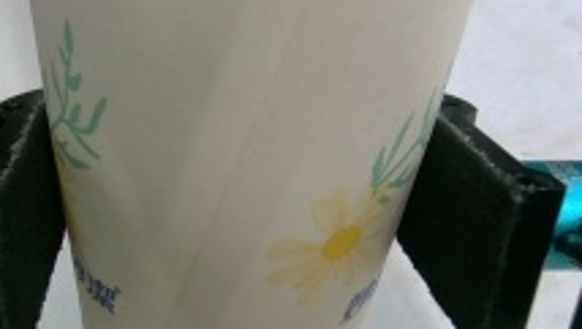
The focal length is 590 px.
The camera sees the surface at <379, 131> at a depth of 0.077 m.
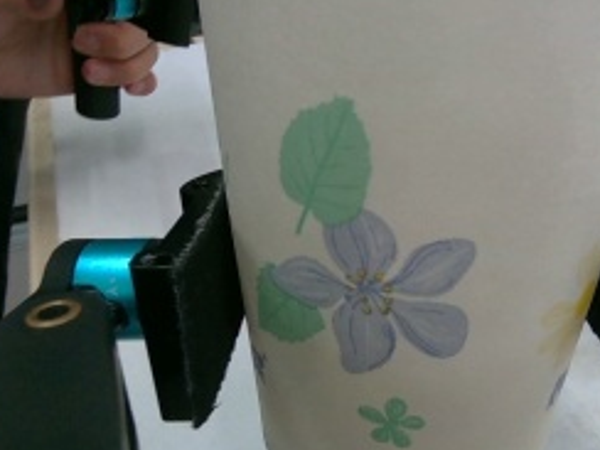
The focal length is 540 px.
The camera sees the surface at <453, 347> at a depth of 0.075 m.
